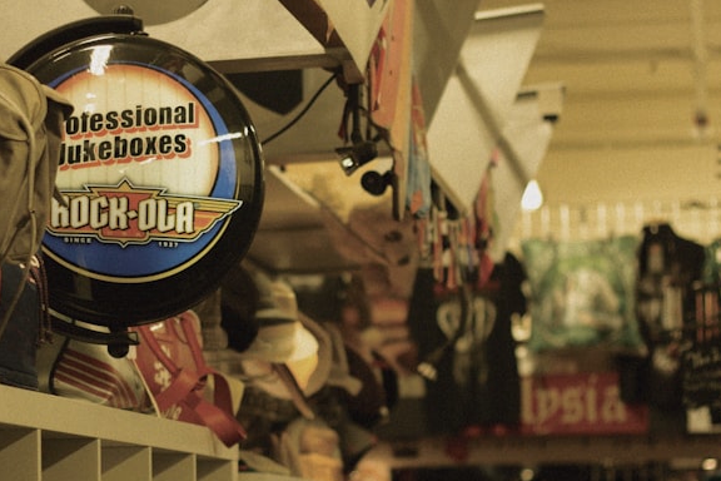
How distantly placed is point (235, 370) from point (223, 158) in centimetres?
236

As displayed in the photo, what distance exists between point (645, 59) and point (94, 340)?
8.69 meters

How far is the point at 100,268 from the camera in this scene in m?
2.99

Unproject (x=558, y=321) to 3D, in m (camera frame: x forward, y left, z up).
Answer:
(12.44, -1.52, -0.62)

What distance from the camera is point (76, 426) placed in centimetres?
305

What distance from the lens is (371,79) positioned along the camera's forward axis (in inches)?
145

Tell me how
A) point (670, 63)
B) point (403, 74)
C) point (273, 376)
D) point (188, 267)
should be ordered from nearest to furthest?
point (188, 267) → point (403, 74) → point (273, 376) → point (670, 63)

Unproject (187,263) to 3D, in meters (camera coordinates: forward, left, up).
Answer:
(2.97, 0.32, -0.04)

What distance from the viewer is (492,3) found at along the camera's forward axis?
10.1m

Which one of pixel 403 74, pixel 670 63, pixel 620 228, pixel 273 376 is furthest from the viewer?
pixel 620 228

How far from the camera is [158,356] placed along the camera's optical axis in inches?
157

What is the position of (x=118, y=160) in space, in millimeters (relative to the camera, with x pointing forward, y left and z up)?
(3053, 464, 152)

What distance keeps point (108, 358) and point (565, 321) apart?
30.0ft

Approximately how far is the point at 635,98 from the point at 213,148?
993 cm

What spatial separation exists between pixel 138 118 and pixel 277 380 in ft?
8.50

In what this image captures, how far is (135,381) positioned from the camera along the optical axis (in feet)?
12.0

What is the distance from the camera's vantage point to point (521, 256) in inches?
504

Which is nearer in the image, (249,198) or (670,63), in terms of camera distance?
(249,198)

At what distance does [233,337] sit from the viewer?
5350 millimetres

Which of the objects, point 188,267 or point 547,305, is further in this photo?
point 547,305

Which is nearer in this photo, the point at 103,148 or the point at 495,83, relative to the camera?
the point at 103,148

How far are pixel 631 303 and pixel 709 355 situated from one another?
3566mm

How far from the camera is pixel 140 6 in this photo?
13.5 ft
